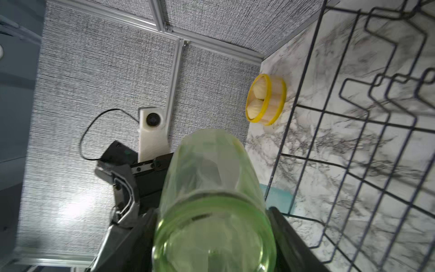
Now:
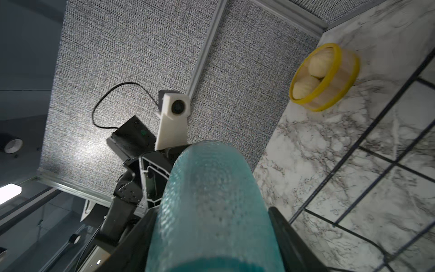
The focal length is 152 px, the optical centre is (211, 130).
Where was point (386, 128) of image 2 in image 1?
[308, 131]
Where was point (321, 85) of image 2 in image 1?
[263, 105]
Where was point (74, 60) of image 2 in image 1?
[48, 128]
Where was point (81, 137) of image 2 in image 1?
[62, 201]
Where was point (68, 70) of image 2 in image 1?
[42, 138]
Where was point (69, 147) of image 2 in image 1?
[49, 215]
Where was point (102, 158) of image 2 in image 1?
[87, 217]
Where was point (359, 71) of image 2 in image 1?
[286, 90]
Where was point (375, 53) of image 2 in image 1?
[292, 77]
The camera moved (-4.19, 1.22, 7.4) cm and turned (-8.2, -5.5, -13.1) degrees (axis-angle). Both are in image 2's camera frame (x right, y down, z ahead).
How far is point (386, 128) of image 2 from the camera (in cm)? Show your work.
Match in image 1: (308, 131)
Lens distortion: small
Without the rotation = (308, 131) rotated by (8.2, 5.5, 13.1) degrees = (329, 134)
Shift in x = 329 - 386 = -57 px
Pixels from centre = 329 - 211 = 118 px
Depth = (focal length · move right - pixels from centre · move ahead) / shift = (152 · (-4.19) - 118 · 7.4) / (-57) = (-636.88 - 873.2) / (-57) = -1510.08 / (-57) = 26.5 cm
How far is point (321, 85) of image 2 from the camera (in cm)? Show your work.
Match in image 1: (263, 105)
Lens distortion: small
Without the rotation = (263, 105) rotated by (8.2, 5.5, 13.1) degrees = (289, 96)
Shift in x = 289 - 321 = -32 px
Pixels from centre = 289 - 211 = 78 px
Depth = (focal length · move right - pixels from centre · move ahead) / shift = (152 · (-4.19) - 78 · 7.4) / (-32) = (-636.88 - 577.2) / (-32) = -1214.08 / (-32) = 37.9 cm
